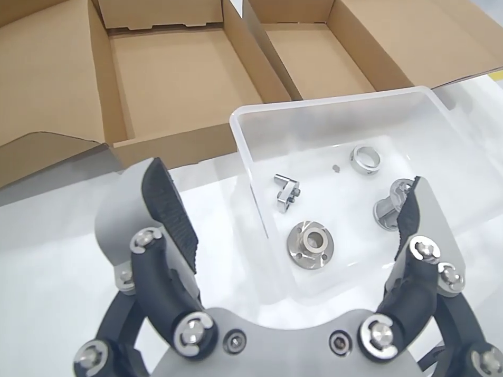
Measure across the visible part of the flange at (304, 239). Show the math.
True size ≈ 5.7 cm
Opposite edges: (292, 228), (327, 262)
Size in pixels = √((327 − 292)² + (262 − 228)²) = 49 px
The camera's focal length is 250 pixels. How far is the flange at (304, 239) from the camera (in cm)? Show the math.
Depth = focal length × true size ÷ size in pixels = 250 × 5.7 ÷ 49 = 29.1 cm
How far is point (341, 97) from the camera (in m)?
0.329
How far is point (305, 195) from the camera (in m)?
0.344
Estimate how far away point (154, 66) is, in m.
0.408
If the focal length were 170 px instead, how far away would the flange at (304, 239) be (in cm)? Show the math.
Depth = focal length × true size ÷ size in pixels = 170 × 5.7 ÷ 49 = 19.8 cm
